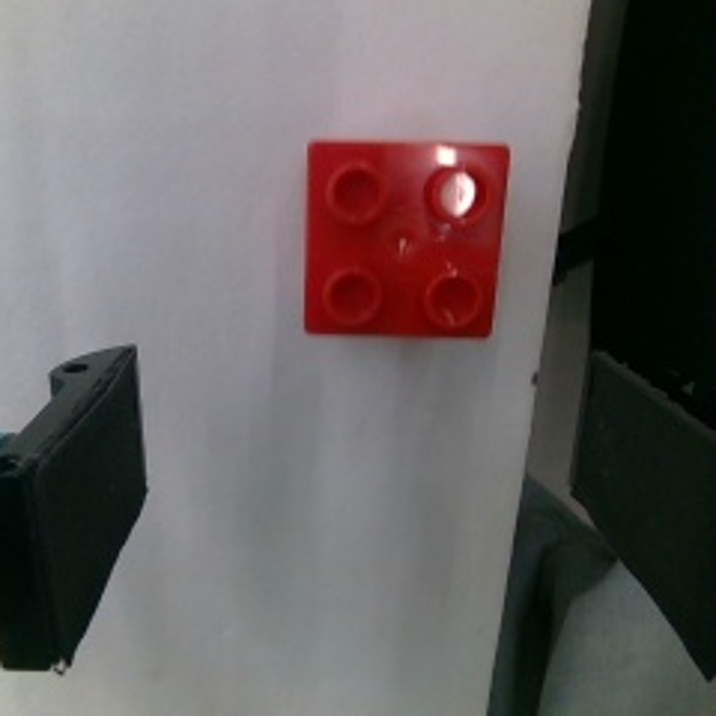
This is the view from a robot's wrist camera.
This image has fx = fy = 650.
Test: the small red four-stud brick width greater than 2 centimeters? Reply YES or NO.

YES

